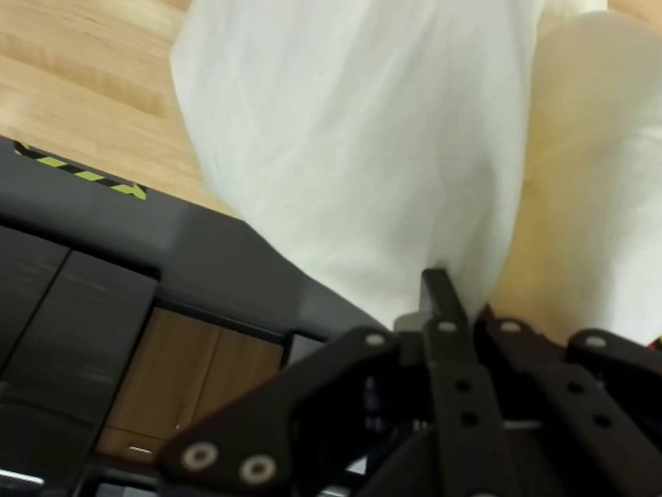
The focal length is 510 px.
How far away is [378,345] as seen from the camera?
115 mm

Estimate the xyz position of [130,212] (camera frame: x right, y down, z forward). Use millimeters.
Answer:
(-810, -144, 2103)

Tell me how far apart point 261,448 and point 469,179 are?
0.350ft

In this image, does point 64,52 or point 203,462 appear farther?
point 64,52

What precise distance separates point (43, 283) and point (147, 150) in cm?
208.3

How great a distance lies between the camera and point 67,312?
2.234m

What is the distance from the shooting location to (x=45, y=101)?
1.470 feet

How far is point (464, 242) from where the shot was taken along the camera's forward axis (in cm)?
15.8

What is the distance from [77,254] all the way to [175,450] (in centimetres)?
257.3

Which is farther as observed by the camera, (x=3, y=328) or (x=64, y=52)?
(x=3, y=328)

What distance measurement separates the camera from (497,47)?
157 millimetres

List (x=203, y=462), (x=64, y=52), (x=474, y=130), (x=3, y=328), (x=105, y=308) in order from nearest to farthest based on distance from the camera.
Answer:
(x=203, y=462)
(x=474, y=130)
(x=64, y=52)
(x=3, y=328)
(x=105, y=308)

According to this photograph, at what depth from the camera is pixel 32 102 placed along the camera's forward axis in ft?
1.481

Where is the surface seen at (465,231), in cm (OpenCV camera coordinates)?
(4.3, -0.5, 15.8)

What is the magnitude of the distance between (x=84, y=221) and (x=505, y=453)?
2378mm

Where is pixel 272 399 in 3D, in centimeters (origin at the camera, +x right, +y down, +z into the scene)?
(-1.1, 2.9, 9.8)

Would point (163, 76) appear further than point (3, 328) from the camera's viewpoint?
No

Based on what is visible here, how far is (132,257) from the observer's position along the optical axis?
235.8 centimetres

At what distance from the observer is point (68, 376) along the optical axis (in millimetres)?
2118

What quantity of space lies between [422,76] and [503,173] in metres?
0.043

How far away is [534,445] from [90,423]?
2.320m

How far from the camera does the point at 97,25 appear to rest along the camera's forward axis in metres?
0.383

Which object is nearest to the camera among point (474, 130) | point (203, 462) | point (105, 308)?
point (203, 462)
